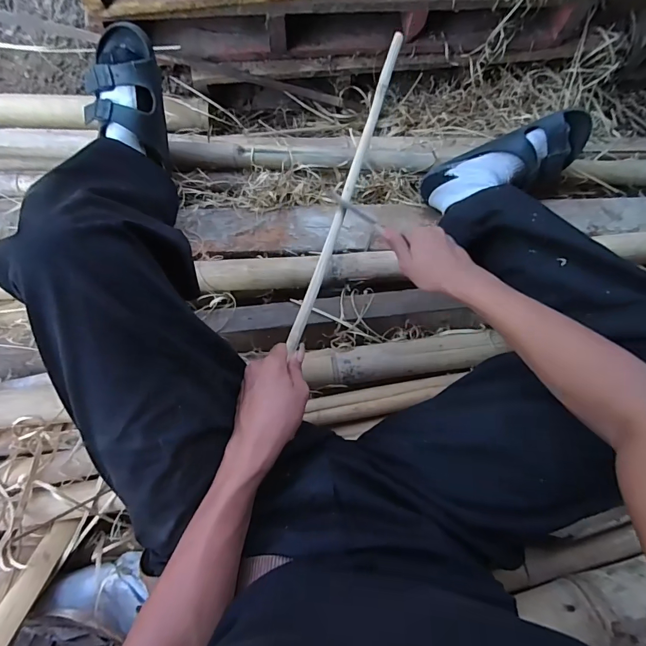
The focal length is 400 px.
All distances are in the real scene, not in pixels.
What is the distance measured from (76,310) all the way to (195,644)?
0.280 metres

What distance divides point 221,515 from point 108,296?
20.8cm

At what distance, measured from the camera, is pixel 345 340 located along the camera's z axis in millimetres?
593

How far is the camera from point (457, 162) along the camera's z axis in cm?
66.2

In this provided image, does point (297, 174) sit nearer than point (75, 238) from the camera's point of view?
No

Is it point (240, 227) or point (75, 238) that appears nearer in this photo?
point (75, 238)

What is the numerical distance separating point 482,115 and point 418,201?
0.378 meters

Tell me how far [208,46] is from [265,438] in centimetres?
83.2

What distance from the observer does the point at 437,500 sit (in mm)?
418

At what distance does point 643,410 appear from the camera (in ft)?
0.968

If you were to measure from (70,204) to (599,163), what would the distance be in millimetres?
829

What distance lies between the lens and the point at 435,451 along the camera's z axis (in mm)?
428

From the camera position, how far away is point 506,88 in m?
0.921

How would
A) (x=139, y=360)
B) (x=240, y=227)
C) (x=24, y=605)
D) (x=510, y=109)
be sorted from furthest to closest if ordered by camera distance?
(x=510, y=109), (x=240, y=227), (x=24, y=605), (x=139, y=360)

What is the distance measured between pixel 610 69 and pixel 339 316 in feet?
2.899

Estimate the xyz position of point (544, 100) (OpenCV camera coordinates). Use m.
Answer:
(0.514, -0.517, 0.918)

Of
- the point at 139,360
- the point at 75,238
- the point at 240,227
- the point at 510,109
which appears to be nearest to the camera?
the point at 75,238

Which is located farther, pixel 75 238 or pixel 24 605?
pixel 24 605

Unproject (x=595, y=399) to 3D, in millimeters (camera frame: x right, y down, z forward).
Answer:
(230, 64, 334)

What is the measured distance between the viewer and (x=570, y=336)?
36.6 centimetres

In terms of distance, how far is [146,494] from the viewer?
35.4 cm

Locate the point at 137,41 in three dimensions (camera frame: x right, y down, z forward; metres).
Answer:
(-0.270, -0.410, 0.576)

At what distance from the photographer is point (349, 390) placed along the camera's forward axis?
0.584 metres
